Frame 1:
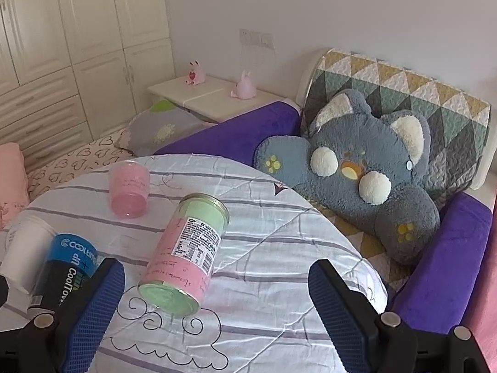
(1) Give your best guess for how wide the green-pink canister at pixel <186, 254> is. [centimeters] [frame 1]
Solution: 6.2 cm
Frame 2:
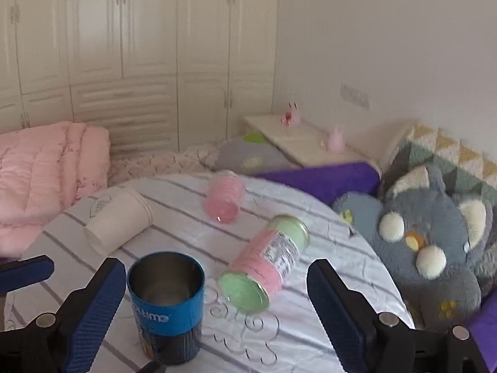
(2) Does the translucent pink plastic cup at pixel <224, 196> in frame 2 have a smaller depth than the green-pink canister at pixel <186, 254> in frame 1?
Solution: nope
